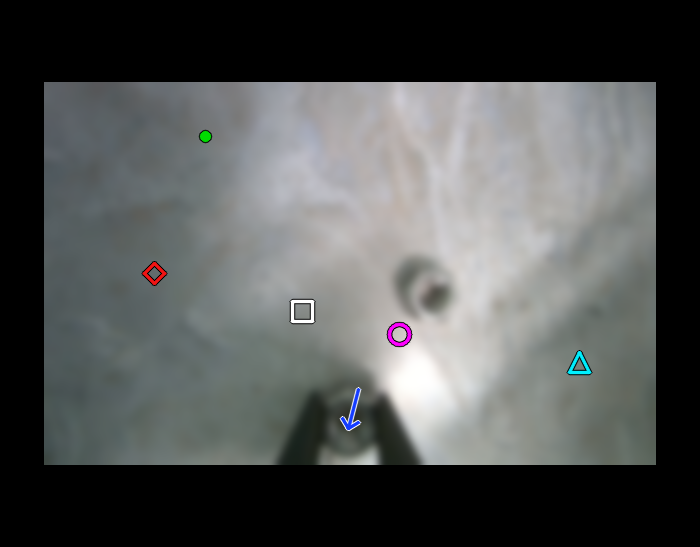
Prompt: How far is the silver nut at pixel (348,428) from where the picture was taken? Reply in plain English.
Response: 8.9 cm from the camera.

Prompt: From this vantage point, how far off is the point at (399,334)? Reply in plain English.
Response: Roughly 10.1 cm from the viewpoint.

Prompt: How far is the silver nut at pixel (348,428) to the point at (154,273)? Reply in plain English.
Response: Around 10.2 cm, point to point.

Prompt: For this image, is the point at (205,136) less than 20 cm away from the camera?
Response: yep

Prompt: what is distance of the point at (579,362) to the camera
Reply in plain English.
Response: Roughly 10.9 cm from the viewpoint.

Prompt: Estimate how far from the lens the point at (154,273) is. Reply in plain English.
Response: The depth is 9.1 cm.

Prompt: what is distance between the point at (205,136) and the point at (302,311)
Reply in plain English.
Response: Around 8.2 cm.

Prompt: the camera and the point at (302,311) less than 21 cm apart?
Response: yep

